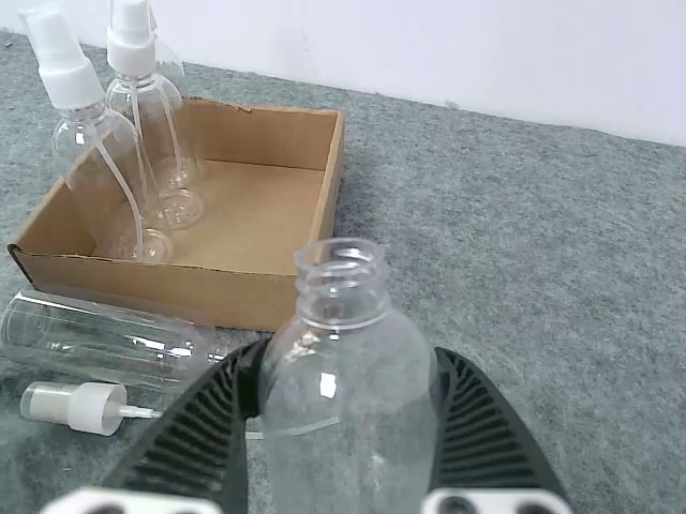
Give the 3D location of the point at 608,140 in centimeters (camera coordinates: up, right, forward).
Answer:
(9.7, 21.0, 40.0)

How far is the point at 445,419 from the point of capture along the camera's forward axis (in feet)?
0.34

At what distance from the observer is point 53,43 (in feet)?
0.67

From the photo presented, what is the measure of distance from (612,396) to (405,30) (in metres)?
0.30

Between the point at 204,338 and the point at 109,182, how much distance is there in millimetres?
97

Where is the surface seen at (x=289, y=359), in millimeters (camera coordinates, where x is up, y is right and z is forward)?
(-25, -15, 117)

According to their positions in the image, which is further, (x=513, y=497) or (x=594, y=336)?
(x=594, y=336)

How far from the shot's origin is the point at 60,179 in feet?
0.89

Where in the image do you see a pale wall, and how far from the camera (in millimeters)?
[481, 53], 388 millimeters

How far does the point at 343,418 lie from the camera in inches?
4.39

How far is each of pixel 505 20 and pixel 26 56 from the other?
1.451 ft

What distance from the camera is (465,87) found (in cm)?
40.9

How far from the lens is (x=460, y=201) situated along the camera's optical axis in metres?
0.34

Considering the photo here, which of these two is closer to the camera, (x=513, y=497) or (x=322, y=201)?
(x=513, y=497)

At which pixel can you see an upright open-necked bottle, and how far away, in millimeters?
(343, 364), 113 millimeters

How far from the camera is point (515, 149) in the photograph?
38.6 cm

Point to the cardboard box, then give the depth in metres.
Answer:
[274,281], 0.229 metres

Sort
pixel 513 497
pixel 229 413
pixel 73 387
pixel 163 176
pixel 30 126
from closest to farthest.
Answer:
pixel 513 497 → pixel 229 413 → pixel 73 387 → pixel 163 176 → pixel 30 126

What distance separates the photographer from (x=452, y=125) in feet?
1.33

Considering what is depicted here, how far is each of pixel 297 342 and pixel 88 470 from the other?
6.55 inches
